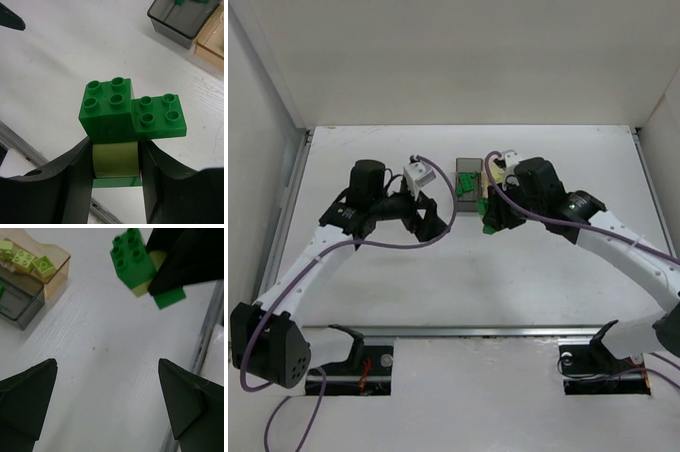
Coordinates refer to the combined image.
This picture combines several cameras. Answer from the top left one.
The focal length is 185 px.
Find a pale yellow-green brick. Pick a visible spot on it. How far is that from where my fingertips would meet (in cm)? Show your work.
Where the fingertips would meet: at (118, 137), depth ≈ 14.9 cm
Pale yellow-green brick: at (115, 166), depth ≈ 12.6 cm
Ahead = object depth - fingertip depth = 12.6 - 14.9 = -2.3 cm
Right of the fingertips ≈ -0.1 cm
Down from the fingertips ≈ 1.7 cm
Straight-line distance = √(ahead² + right² + down²) = √((-2.3)² + (-0.1)² + 1.7²) = 2.9 cm
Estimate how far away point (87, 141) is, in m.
0.123
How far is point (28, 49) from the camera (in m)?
0.403
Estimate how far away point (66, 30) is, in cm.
37.6
